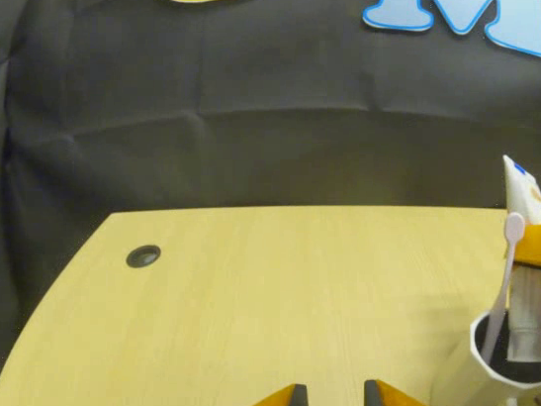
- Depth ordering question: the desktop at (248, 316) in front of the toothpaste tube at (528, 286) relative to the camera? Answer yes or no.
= no
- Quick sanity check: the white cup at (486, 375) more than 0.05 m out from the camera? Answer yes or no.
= yes
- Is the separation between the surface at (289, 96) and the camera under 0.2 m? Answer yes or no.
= no
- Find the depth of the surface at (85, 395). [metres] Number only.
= 0.206
